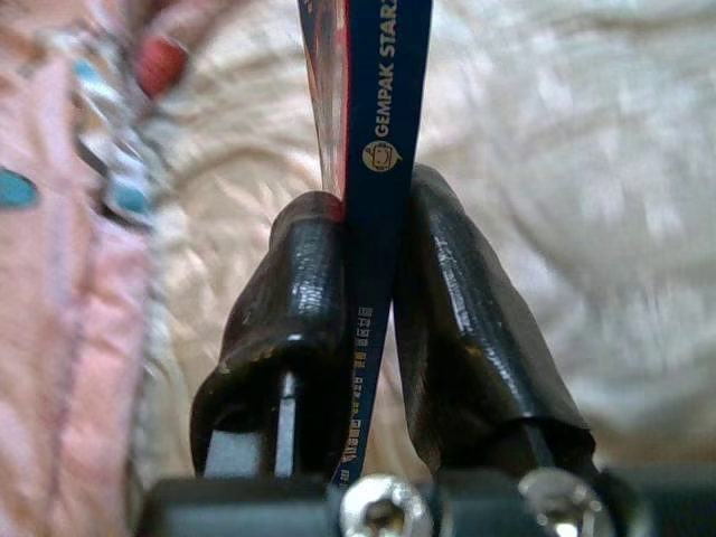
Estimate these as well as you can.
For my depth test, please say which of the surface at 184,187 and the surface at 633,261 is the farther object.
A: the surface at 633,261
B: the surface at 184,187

B: the surface at 184,187

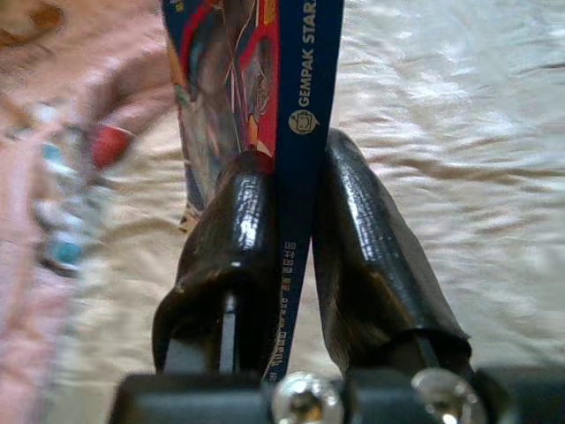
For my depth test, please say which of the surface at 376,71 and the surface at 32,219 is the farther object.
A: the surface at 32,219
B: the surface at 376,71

B: the surface at 376,71

